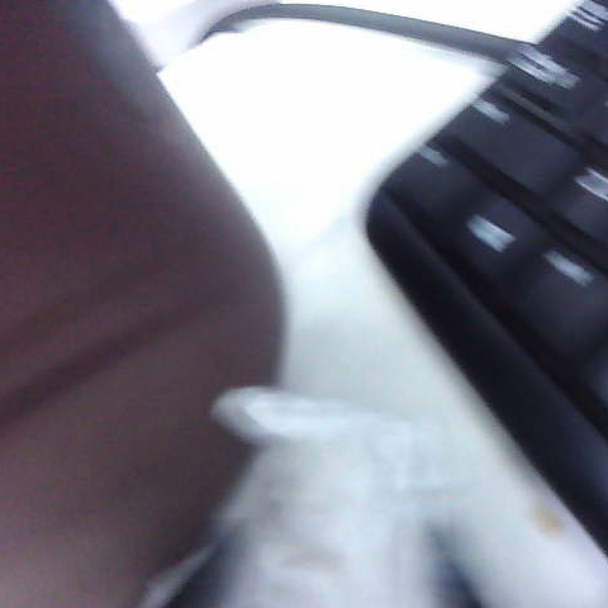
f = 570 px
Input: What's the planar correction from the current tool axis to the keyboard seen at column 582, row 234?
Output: Right by 1.9 inches, up by 1.2 inches.
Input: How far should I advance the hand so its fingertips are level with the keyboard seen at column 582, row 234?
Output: Approximately 2.0 inches.
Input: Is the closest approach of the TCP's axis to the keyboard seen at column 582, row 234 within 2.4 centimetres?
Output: no
